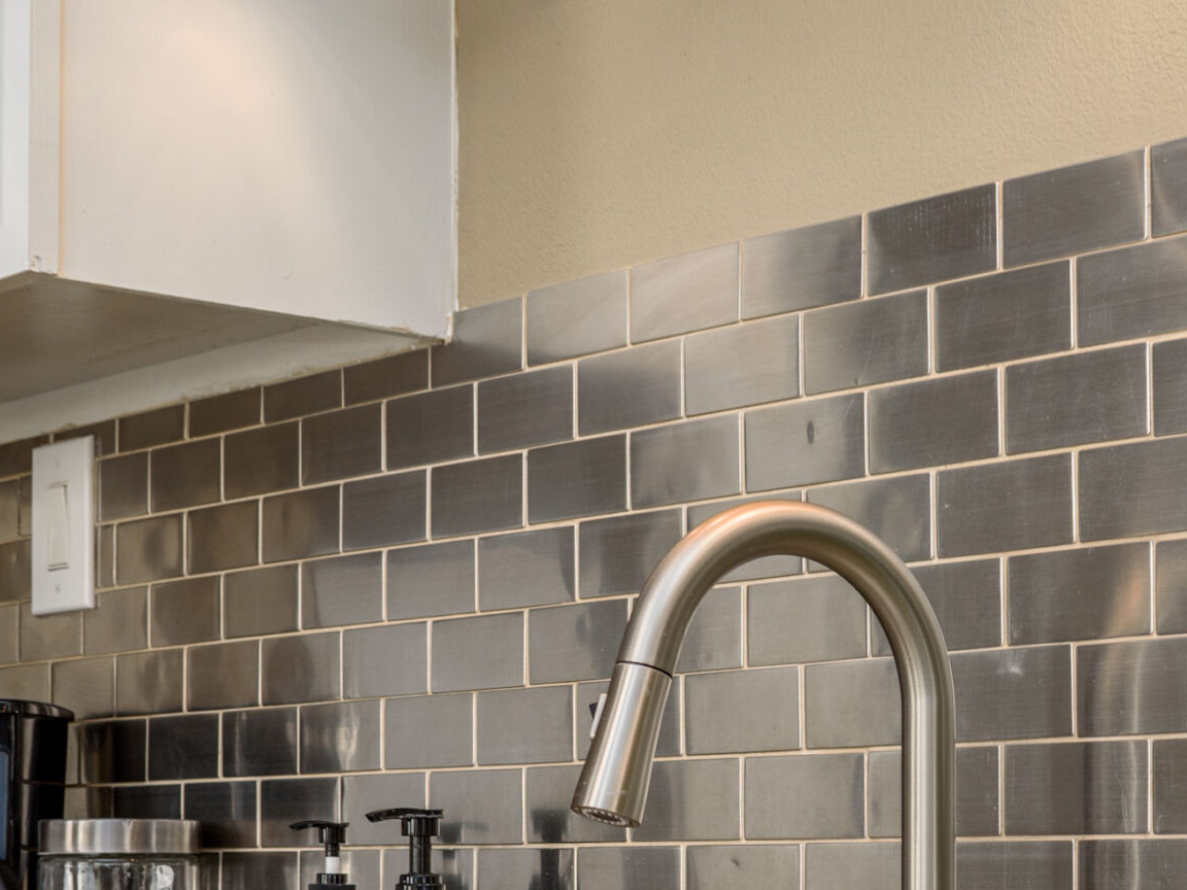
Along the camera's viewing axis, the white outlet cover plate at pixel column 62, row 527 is eight feet out.
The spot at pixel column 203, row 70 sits seven feet from the camera.
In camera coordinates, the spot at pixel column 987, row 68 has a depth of six feet.
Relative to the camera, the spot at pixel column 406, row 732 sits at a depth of seven feet.
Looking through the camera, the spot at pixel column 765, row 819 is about six feet away.
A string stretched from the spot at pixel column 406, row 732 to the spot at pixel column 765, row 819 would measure one foot.
